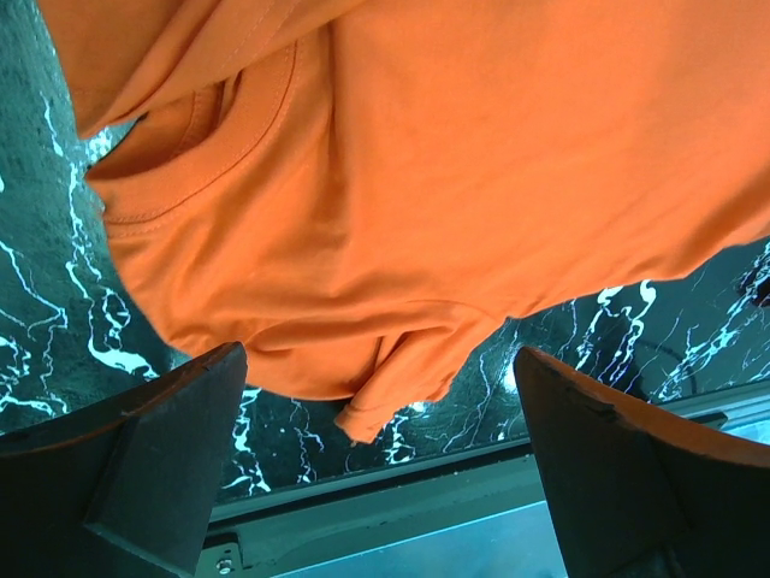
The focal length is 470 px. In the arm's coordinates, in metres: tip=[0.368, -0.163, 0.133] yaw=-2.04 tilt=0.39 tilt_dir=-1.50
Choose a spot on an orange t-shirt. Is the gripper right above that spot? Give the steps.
Orange t-shirt: pixel (349, 183)
Spot straight below the gripper: (307, 195)
Error right in the picture ≈ 0.021 m
Error up in the picture ≈ 0.004 m
Picture right, in the arm's axes = (cos(yaw), sin(yaw)) = (cos(-2.04), sin(-2.04)) = (-0.452, -0.892)
Picture up, in the arm's axes = (-sin(yaw), cos(yaw)) = (0.892, -0.452)
Move = error right * picture right + error up * picture up = 0.021 * (-0.452, -0.892) + 0.004 * (0.892, -0.452) = (-0.006, -0.021) m
Target = tip + move = (0.368, -0.163) + (-0.006, -0.021) = (0.362, -0.184) m
Length of the move = sqrt((-0.006)^2 + (-0.021)^2) = 0.022 m
Lined up (within 0.02 m)? 0.022 >= 0.02, so no
